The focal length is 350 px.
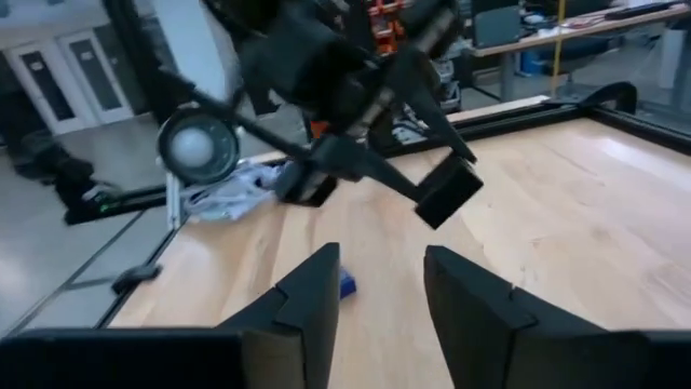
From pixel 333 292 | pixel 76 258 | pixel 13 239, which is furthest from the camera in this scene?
pixel 13 239

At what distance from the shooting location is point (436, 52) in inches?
9.74

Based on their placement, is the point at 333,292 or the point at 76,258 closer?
the point at 333,292

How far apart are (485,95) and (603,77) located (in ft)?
3.343

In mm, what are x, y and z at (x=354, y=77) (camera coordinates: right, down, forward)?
(6, -81, 239)

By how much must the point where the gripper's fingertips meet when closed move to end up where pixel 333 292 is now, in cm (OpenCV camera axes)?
(-1.4, 0.5, -2.4)

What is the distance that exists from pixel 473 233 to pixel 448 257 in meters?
0.327

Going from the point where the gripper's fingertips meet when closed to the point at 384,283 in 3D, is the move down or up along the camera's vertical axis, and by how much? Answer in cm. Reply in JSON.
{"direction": "down", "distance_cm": 7.1}

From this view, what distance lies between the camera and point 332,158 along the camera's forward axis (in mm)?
241

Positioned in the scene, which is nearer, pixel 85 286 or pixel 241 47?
pixel 241 47

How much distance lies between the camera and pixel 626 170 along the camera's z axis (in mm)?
440

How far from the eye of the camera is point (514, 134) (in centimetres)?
62.0

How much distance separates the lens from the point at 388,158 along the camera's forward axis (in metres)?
0.647

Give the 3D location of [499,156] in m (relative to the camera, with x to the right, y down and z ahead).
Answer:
(0.246, -0.064, 0.559)

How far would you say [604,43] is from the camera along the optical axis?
2535 millimetres

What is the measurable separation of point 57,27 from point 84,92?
76.2 centimetres

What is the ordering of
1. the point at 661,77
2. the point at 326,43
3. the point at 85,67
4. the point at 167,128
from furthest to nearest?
the point at 85,67 → the point at 661,77 → the point at 167,128 → the point at 326,43

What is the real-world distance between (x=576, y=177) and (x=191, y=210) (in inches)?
22.60

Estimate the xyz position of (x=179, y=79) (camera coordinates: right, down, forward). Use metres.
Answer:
(-0.276, -0.192, 0.571)

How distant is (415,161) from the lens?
60.8cm

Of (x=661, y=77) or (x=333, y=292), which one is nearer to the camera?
(x=333, y=292)

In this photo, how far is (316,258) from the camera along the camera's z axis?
92 millimetres

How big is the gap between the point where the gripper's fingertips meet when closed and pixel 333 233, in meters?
0.352

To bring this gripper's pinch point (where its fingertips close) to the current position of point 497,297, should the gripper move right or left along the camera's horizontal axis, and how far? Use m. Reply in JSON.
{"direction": "right", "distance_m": 0.019}

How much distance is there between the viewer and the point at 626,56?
11.150 ft

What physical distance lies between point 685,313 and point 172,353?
353mm

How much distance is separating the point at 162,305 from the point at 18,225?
406.3 centimetres
